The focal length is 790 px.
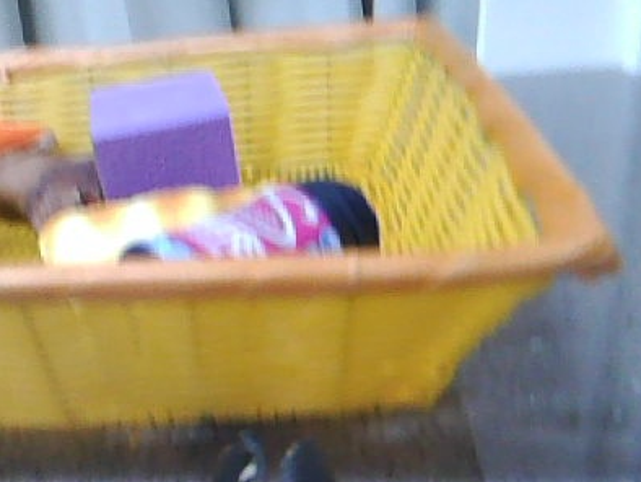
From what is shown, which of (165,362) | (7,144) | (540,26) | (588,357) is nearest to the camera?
(165,362)

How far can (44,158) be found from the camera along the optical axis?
0.384 metres

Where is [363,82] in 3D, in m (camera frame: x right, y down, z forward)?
(0.022, -0.083, 0.424)

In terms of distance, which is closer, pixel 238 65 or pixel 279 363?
pixel 279 363

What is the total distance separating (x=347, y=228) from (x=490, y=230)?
4.7cm

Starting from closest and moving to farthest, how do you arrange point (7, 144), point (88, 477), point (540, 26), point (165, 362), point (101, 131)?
point (165, 362) → point (88, 477) → point (101, 131) → point (7, 144) → point (540, 26)

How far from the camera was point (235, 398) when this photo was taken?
0.227 metres

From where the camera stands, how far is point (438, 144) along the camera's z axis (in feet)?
1.088

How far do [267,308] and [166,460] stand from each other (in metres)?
0.077

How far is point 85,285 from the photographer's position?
18.1 cm

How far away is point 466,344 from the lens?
20.8 cm

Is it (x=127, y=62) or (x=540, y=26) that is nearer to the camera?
(x=127, y=62)

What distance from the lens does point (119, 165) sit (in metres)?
0.330

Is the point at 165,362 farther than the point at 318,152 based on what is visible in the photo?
No

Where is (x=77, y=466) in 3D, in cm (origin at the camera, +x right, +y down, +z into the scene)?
(-7.4, 6.8, 23.5)

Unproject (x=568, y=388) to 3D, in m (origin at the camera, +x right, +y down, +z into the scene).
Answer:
(0.080, 0.048, 0.264)

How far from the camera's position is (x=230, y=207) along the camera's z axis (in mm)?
290

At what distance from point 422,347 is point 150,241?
0.288 ft

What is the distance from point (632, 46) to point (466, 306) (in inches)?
20.29

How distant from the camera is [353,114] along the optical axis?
1.400 ft

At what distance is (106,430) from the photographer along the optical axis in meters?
0.250

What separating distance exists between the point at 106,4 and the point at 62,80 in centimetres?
18.8

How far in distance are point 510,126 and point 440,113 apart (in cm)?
8.0
